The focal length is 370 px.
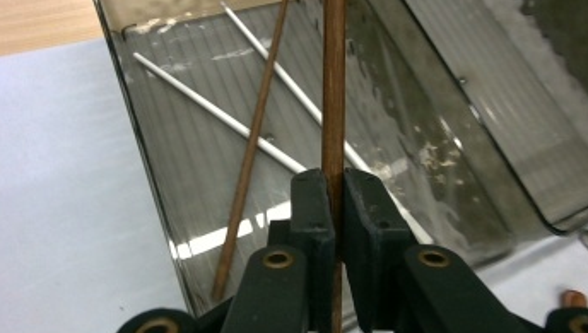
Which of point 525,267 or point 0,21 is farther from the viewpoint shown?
point 0,21

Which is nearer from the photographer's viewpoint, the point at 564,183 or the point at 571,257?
the point at 571,257

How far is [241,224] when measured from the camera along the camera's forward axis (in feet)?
0.79

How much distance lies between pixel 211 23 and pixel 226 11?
17 millimetres

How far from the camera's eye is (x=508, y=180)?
19.6cm

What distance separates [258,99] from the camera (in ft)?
0.89

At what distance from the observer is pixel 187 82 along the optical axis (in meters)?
0.28

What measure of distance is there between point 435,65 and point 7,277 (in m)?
0.28

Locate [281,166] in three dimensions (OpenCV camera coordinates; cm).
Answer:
(-0.9, 0.0, 26.0)

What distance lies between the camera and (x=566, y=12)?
1.002 feet

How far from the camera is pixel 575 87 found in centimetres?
30.9

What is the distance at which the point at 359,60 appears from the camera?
0.27m

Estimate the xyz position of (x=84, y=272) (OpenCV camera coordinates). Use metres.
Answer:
(-0.125, 0.063, 0.221)

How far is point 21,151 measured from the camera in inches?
9.70

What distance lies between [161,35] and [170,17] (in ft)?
0.06

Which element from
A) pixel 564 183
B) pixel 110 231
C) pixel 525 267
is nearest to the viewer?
pixel 110 231

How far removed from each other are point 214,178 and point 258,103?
0.06 metres

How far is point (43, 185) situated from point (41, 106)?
0.194ft

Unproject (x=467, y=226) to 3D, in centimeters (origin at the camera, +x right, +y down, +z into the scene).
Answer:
(9.9, 3.4, 20.8)

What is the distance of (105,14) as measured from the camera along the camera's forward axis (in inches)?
8.81

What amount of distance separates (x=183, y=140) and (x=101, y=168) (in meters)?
0.06

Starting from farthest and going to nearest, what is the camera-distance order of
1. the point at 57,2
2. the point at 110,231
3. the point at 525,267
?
the point at 57,2, the point at 525,267, the point at 110,231
